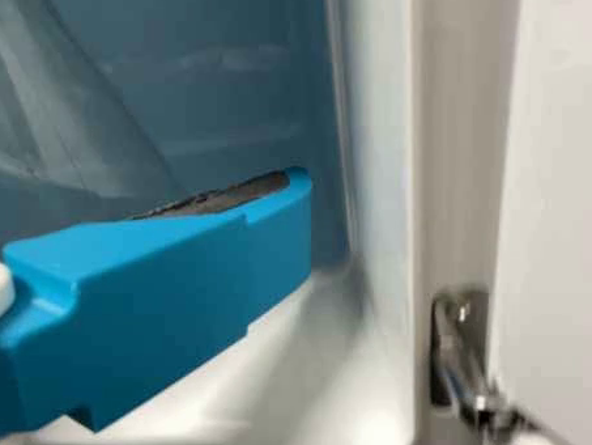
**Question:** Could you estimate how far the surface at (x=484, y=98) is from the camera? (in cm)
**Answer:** Approx. 9.6 centimeters

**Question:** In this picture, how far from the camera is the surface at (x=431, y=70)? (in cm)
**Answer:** Approx. 9.6 centimeters

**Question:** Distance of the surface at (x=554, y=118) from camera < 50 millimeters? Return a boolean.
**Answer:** False

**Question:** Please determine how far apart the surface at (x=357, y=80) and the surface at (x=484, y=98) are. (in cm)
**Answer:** Approx. 5.8 centimeters

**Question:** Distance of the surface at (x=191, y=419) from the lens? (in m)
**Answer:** Approx. 0.167 meters

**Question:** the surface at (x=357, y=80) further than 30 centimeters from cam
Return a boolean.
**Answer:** False

